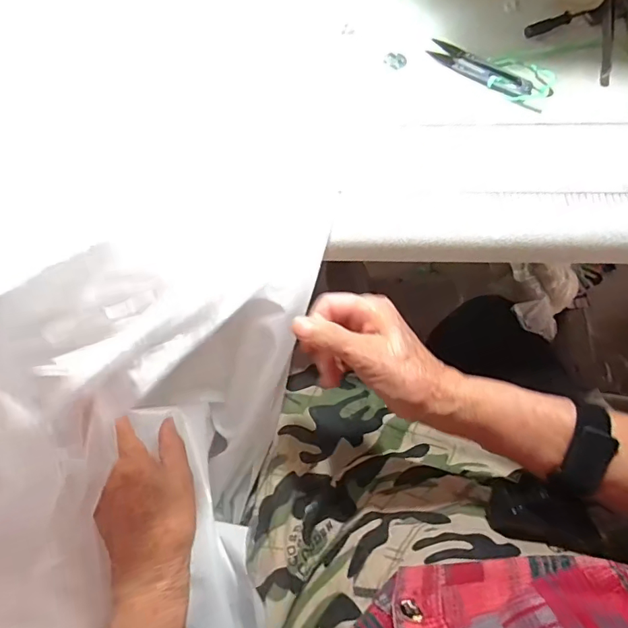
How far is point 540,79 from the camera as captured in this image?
0.387 m

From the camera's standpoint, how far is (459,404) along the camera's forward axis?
0.308 metres

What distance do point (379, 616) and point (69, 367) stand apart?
215 mm

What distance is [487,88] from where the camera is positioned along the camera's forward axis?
388 millimetres

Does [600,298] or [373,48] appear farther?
[600,298]

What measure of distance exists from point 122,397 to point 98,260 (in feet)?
0.205

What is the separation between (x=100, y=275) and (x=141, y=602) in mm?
233

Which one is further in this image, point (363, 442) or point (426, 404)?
point (363, 442)

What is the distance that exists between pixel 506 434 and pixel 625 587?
100 mm

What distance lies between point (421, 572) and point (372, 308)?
0.555ft

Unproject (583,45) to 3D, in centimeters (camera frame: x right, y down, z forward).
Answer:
(22.8, -22.8, 39.4)

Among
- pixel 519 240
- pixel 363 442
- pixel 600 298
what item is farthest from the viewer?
pixel 600 298

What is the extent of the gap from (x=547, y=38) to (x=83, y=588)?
54.8 centimetres

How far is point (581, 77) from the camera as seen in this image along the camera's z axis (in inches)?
15.32

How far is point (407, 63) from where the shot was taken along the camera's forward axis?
40.8 cm

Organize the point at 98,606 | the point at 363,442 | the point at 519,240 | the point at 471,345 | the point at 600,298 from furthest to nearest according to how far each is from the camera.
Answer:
the point at 600,298
the point at 471,345
the point at 363,442
the point at 519,240
the point at 98,606

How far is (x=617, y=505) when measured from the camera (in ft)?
0.978

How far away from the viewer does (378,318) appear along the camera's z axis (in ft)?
1.069

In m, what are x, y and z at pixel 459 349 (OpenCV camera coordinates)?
(0.185, 0.045, 0.588)

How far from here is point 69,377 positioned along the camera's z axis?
17.9 centimetres

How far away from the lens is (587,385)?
34.80 inches

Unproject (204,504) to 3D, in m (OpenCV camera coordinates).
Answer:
(-0.086, 0.150, 0.367)

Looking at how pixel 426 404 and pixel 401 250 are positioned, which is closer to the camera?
pixel 426 404
